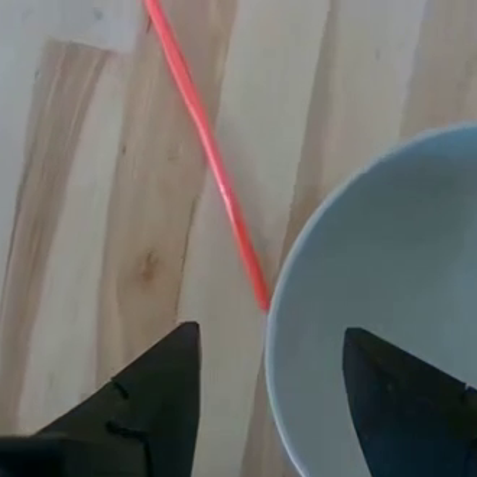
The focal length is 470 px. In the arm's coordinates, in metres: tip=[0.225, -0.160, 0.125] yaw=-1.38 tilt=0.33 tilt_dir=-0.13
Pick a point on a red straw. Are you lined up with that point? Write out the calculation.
Red straw: pixel (210, 159)
Going straight down, the gripper lands at: (230, 294)
Error right in the picture ≈ -0.010 m
Error up in the picture ≈ 0.065 m
Picture right, in the arm's axes = (cos(yaw), sin(yaw)) = (cos(-1.38), sin(-1.38)) = (0.190, -0.982)
Picture up, in the arm's axes = (-sin(yaw), cos(yaw)) = (0.982, 0.190)
Move = error right × picture right + error up × picture up = -0.010 × (0.190, -0.982) + 0.065 × (0.982, 0.190) = (0.062, 0.022) m
Goal = tip + move = (0.225, -0.160) + (0.062, 0.022) = (0.287, -0.138) m
Distance to move = √(0.062² + 0.022²) = 0.066 m
Lined up (within 0.02 m)? 0.066 ≥ 0.02, so no
